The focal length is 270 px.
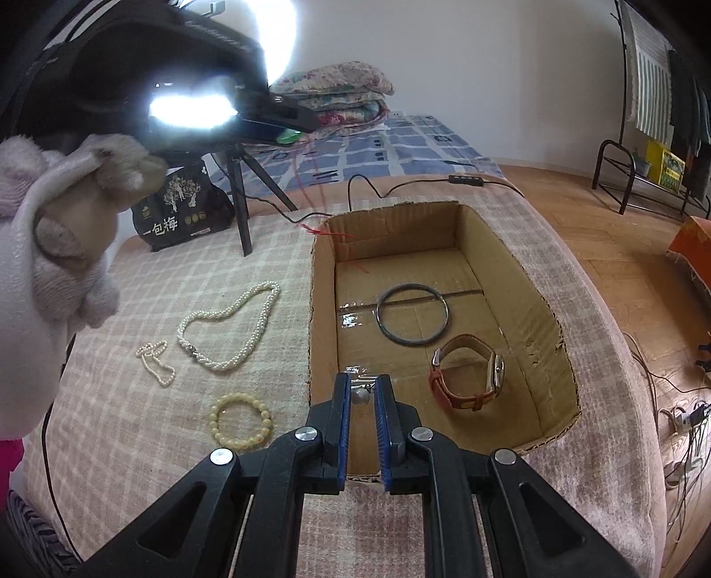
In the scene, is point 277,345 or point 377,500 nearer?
point 377,500

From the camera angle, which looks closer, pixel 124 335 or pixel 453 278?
pixel 453 278

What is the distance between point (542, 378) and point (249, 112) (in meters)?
0.263

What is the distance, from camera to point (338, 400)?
0.312 ft

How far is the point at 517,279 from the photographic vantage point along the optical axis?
0.678ft

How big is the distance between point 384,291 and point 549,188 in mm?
1501

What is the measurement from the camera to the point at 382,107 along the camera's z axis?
86.5 cm

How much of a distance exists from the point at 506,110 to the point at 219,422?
1864 millimetres

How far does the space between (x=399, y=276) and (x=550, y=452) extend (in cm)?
23.3

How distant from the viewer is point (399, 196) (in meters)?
0.445

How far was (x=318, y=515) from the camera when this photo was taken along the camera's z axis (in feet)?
0.508

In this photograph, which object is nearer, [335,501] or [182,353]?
[335,501]

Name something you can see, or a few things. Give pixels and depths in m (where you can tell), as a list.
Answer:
- cord [311,196]
- yellow bead bracelet [241,420]
- pendant [289,137]: 0.147 m
- box [551,320]: 0.167 m
- necklace [231,329]
- fuzzy sleeve [58,231]

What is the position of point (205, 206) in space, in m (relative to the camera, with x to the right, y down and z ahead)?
(-0.290, -0.194, 0.437)

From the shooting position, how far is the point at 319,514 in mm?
155

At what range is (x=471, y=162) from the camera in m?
0.588

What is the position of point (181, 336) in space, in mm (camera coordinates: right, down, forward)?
(-219, 35, 289)

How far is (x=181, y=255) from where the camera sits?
444 millimetres
